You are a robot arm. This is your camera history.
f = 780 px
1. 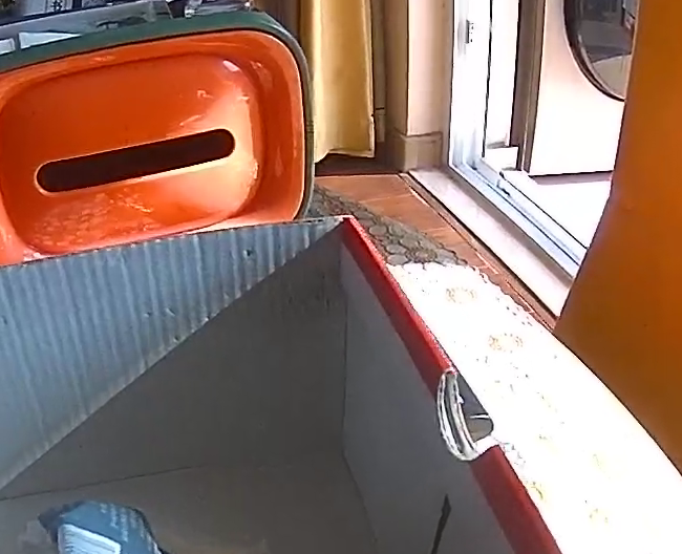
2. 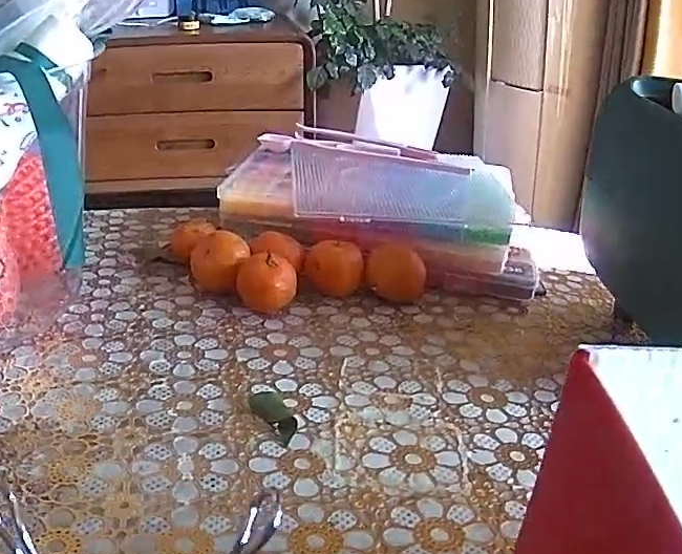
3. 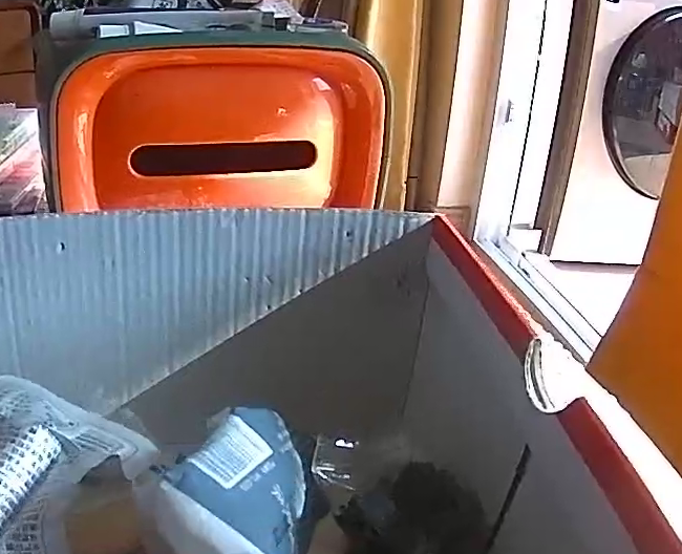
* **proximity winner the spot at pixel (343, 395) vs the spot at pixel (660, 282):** spot at pixel (343, 395)
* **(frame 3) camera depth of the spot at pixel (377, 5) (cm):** 151.4
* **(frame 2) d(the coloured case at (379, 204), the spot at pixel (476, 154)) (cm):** 141.5
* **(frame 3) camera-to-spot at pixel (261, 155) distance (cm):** 42.6
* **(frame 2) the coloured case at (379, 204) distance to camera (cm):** 46.9
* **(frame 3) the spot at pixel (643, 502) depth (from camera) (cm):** 17.6
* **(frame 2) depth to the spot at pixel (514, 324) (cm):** 45.8
